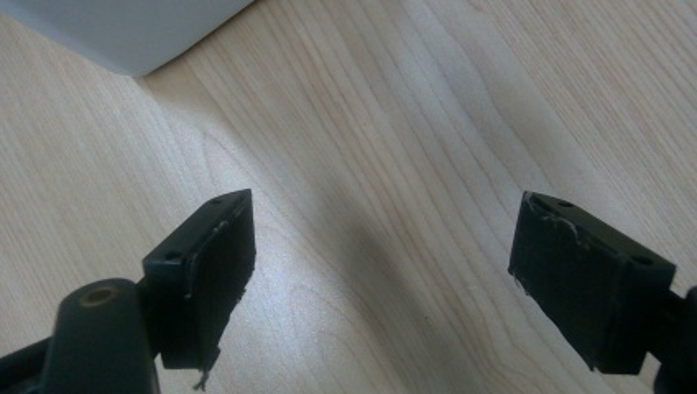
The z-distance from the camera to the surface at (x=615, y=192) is 14.5 cm.
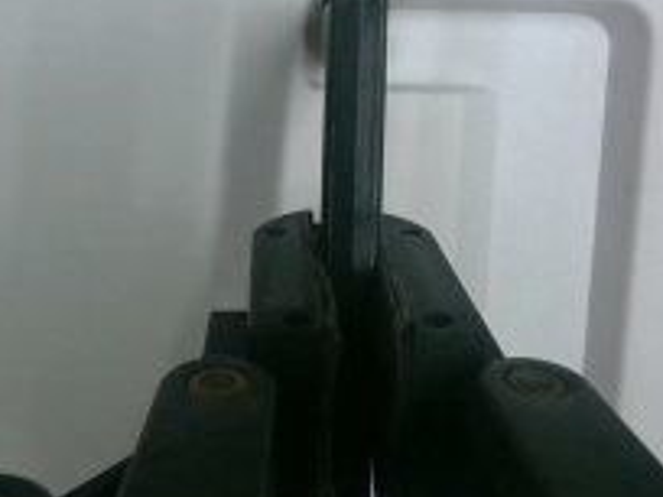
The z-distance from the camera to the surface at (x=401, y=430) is 8.0 cm.
